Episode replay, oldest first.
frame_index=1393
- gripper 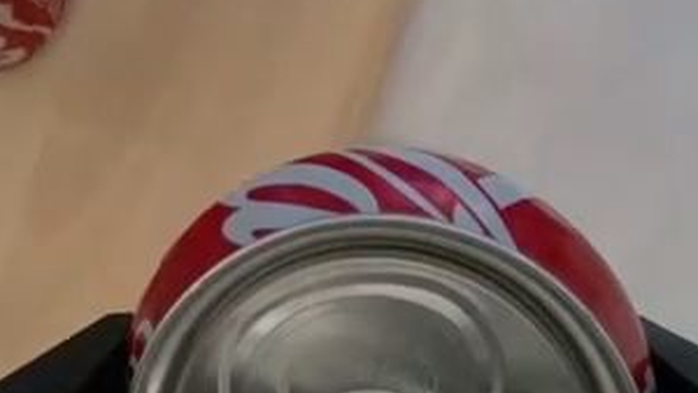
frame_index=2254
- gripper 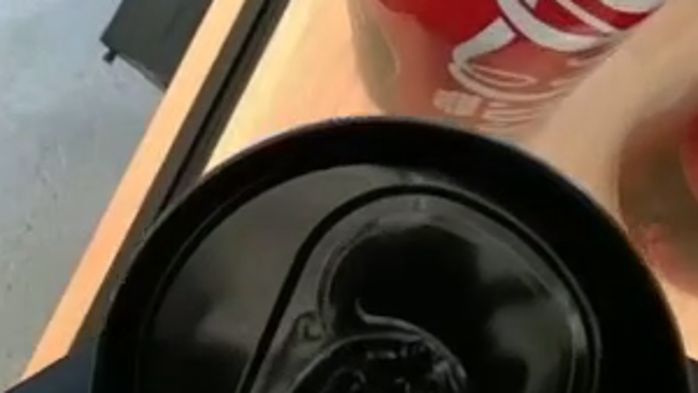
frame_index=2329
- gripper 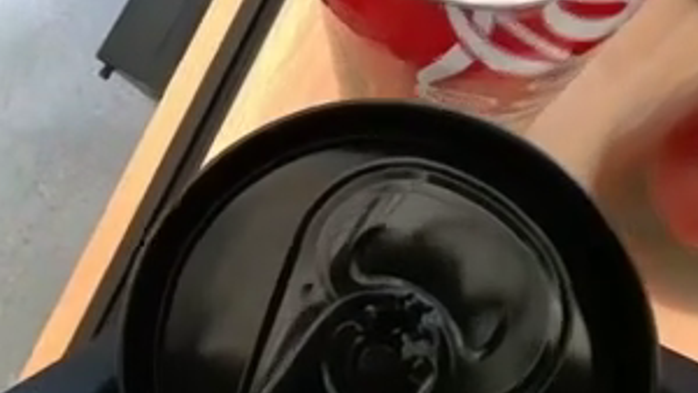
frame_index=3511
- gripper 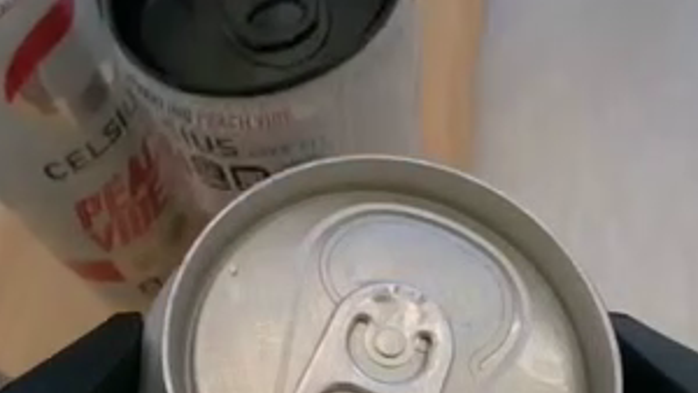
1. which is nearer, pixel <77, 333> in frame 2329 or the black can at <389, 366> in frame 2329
The black can at <389, 366> in frame 2329
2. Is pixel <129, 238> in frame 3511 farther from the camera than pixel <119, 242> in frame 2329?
Nope
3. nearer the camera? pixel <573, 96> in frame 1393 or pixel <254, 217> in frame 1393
Pixel <254, 217> in frame 1393
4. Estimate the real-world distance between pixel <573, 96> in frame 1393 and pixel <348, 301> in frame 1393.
Approx. 242 millimeters
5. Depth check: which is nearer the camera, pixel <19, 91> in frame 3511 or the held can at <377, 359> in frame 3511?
The held can at <377, 359> in frame 3511
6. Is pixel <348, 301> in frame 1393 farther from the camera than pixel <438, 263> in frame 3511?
Nope
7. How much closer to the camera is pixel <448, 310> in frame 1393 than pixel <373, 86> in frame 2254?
139 millimeters
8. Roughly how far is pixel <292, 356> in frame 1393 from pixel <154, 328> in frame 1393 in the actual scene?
Approx. 15 millimeters
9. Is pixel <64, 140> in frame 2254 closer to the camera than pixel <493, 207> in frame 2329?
Nope
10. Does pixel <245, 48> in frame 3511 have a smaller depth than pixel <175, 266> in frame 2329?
Nope
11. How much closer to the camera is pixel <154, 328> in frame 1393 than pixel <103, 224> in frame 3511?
137 millimeters
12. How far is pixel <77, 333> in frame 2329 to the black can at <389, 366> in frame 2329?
Approx. 200 millimeters
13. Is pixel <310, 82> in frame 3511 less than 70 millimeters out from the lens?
Nope
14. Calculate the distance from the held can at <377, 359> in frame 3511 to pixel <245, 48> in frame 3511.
Approx. 68 millimeters
